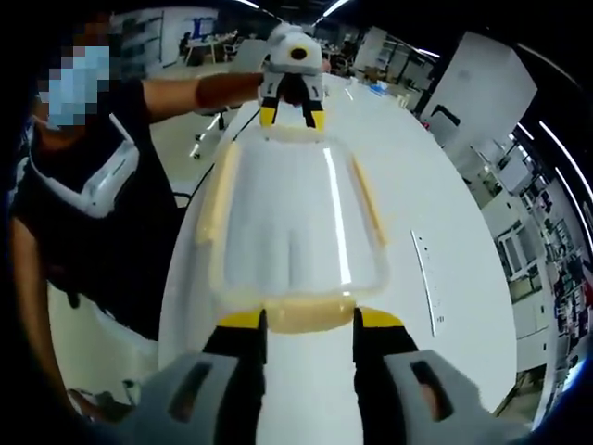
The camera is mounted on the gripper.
Of the surface at <445, 95> and the surface at <331, 90>, the camera is farther from the surface at <445, 95>.
The camera is separated from the surface at <465, 159> by 2.059 meters.
From where the picture was taken, the surface at <311, 341> is about 0.296 meters away.
Depth-wise, of the surface at <469, 249> and the surface at <341, 117>, the nearer is the surface at <469, 249>.
The distance from the camera to the surface at <222, 197> comes out to 0.156 meters.
The real-world distance between the surface at <469, 249> and the surface at <445, 95> is approximately 3.039 meters.
